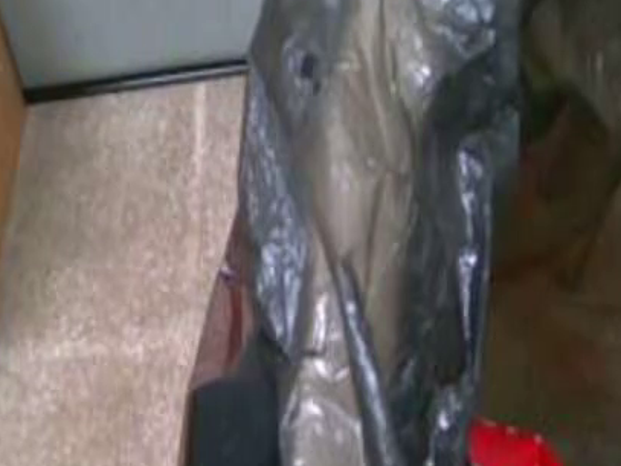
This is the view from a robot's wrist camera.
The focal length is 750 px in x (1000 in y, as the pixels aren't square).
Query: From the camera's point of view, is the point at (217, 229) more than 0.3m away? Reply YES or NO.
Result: YES
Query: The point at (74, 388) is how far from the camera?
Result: 0.644m
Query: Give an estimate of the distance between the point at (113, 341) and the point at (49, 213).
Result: 0.154m
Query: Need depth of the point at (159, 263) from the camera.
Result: 0.717m
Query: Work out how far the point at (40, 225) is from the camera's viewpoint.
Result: 0.750m
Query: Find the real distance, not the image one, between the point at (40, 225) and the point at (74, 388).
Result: 0.166m
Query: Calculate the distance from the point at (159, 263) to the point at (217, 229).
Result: 0.061m
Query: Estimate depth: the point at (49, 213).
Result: 0.757m
